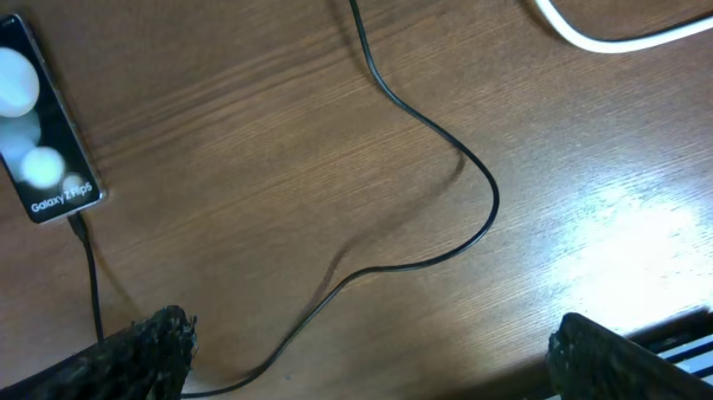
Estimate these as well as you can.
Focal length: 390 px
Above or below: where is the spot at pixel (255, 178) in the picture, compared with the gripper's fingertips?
above
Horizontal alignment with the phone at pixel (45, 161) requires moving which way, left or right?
left
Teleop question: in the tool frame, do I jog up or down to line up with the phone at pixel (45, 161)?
down
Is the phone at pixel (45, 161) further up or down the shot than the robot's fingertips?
up
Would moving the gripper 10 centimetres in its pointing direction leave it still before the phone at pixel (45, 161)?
yes
